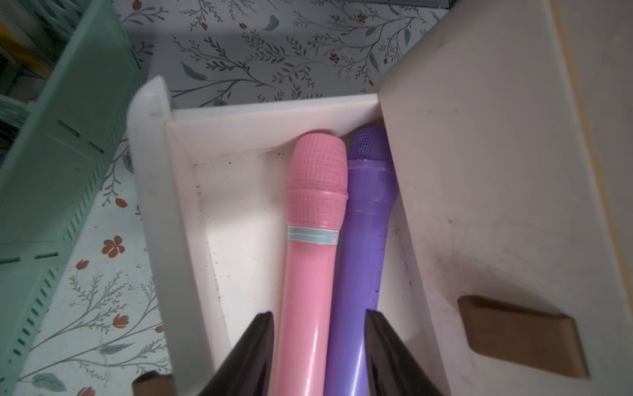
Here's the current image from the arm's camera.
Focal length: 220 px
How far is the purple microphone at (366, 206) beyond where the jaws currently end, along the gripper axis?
7.4 cm.

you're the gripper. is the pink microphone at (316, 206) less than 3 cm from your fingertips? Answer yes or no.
No.

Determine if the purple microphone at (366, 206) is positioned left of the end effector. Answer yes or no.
No.

